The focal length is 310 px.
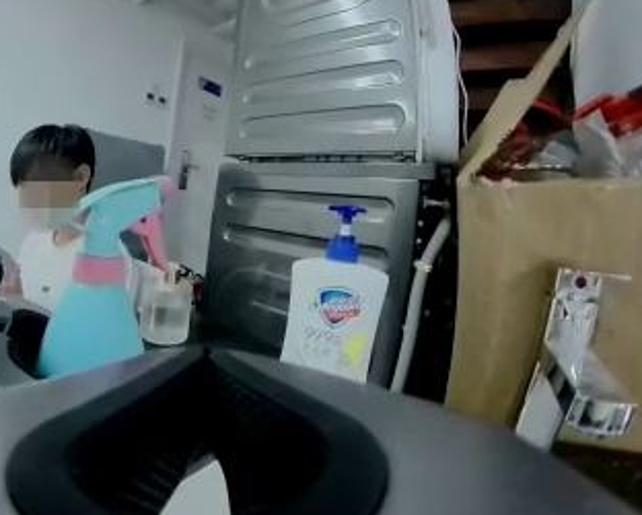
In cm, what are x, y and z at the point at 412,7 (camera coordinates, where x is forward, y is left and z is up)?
(53.7, -22.4, 48.5)

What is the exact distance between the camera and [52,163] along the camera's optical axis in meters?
0.48

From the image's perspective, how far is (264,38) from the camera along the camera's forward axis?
661 mm

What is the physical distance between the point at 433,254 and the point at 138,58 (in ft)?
7.36

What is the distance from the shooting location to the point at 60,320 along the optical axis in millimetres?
141

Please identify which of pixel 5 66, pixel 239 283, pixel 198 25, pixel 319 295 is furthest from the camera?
pixel 198 25

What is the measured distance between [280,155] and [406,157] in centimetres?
27.2

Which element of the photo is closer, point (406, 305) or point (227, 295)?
point (406, 305)

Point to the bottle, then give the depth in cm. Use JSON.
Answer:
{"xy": [87, 310], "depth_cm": 14.6}

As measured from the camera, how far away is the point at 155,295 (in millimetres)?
353

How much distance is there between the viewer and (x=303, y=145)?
0.66 metres

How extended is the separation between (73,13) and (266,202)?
195.0cm

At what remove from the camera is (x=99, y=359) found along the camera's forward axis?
15.1 cm

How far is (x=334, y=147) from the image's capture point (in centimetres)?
63.2

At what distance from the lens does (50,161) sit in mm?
477

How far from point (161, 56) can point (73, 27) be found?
2.362 ft

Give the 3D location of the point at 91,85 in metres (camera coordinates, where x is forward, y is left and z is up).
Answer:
(1.387, 1.387, 1.076)

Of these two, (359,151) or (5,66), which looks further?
(5,66)
